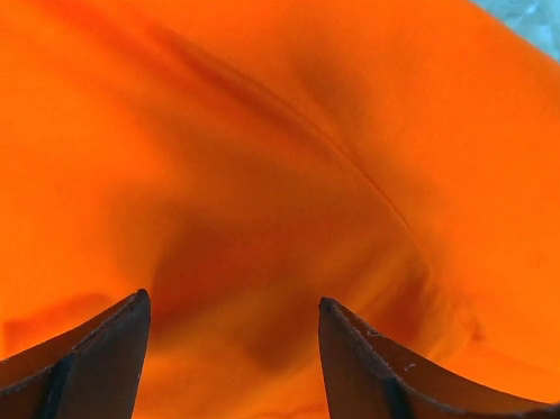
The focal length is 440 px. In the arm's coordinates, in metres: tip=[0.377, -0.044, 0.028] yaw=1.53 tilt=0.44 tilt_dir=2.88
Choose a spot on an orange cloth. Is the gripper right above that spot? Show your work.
Orange cloth: at (247, 152)
Where the gripper would land: (230, 286)
Gap right in the image: about 0.006 m
Gap up in the image: about 0.049 m
Image right, in the arm's axes = (cos(yaw), sin(yaw)) = (cos(1.53), sin(1.53)) = (0.041, 0.999)
Image up, in the arm's axes = (-sin(yaw), cos(yaw)) = (-0.999, 0.041)
Move = gap right * image right + gap up * image up = 0.006 * (0.041, 0.999) + 0.049 * (-0.999, 0.041) = (-0.049, 0.008) m
Target = tip + move = (0.377, -0.044) + (-0.049, 0.008) = (0.328, -0.036) m
Distance to move = sqrt((-0.049)^2 + 0.008^2) = 0.050 m
Lined up (within 0.02 m)? 0.050 >= 0.02, so no
